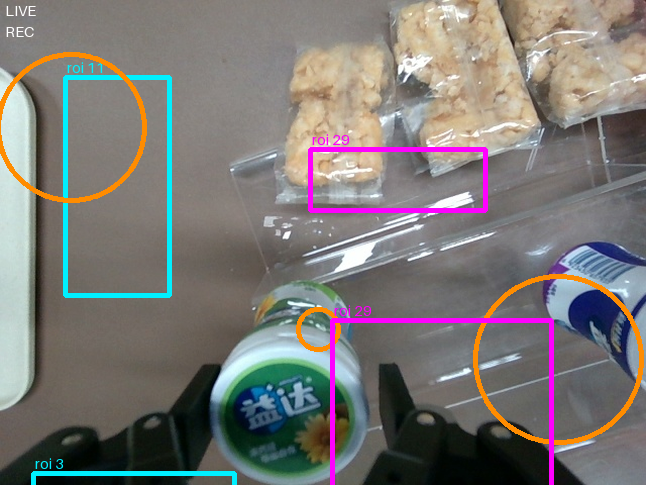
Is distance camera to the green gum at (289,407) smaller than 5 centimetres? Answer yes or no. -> no
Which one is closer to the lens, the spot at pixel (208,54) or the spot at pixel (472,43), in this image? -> spot at pixel (472,43)
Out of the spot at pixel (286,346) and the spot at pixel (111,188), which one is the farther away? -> spot at pixel (111,188)
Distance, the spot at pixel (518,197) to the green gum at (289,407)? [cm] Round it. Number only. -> 24
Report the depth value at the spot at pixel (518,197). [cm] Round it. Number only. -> 28
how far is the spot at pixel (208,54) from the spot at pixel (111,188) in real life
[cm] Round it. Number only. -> 12
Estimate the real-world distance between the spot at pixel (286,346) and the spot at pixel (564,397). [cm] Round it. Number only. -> 29
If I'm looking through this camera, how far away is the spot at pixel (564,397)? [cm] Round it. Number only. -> 31
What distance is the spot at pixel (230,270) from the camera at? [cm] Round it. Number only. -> 30
